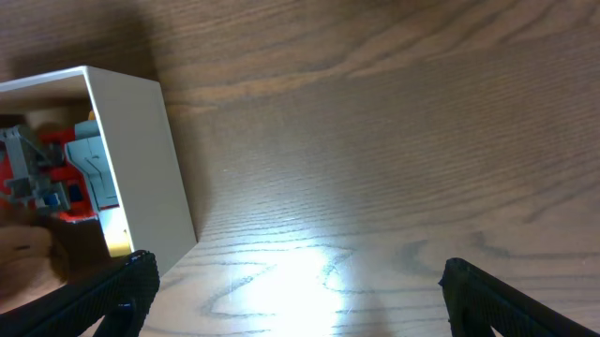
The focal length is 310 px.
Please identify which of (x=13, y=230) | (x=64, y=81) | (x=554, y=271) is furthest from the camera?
(x=554, y=271)

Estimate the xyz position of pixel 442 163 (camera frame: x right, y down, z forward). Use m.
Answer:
(0.146, -0.004, 0.305)

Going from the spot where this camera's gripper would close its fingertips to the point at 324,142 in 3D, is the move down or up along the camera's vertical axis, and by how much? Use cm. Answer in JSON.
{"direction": "up", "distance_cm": 6.0}

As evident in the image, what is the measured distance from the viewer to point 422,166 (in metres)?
0.307

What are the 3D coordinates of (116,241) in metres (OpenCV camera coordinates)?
(-0.168, 0.069, 0.281)

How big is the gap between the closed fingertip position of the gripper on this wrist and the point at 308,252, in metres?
0.246

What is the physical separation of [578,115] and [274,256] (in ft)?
1.089

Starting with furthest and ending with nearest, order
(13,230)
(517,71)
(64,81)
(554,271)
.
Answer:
(554,271)
(517,71)
(13,230)
(64,81)

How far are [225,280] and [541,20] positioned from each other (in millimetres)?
412

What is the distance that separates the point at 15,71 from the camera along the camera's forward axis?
1.106ft

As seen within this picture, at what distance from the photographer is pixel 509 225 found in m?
0.306

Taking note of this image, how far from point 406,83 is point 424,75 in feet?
0.060

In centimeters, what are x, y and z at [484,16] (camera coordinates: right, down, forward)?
(17.5, -14.1, 28.1)

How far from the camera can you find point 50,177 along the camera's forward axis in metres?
0.274

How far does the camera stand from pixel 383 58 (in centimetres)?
29.6

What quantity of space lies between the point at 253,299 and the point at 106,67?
0.303 m

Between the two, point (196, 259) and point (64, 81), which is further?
point (196, 259)

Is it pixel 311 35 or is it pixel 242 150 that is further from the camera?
pixel 242 150

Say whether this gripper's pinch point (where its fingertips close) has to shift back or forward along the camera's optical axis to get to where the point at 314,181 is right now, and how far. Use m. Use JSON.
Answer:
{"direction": "forward", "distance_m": 0.226}

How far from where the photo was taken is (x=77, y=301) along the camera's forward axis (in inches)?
2.65

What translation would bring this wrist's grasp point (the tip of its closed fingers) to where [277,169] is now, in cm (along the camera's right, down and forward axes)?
(-2.1, -3.2, 22.8)

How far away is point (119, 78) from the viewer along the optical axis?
0.255 metres

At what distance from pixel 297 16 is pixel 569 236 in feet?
1.145

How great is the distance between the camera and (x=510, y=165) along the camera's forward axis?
0.978ft

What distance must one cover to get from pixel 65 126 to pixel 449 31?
416 mm

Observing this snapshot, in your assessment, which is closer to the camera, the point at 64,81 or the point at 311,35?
the point at 64,81

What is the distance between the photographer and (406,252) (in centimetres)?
32.2
